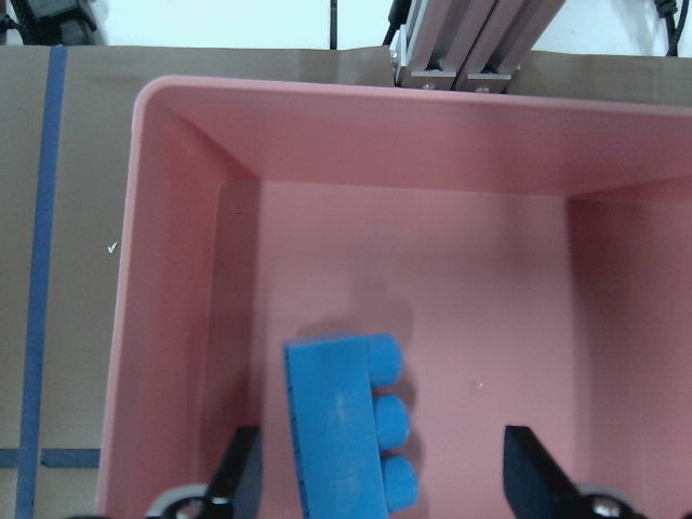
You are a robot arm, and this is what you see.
Am I to the right of the block, meaning I should slide left? (Y/N)
Answer:
Y
What's the depth to the block?
Answer:
0.25 meters
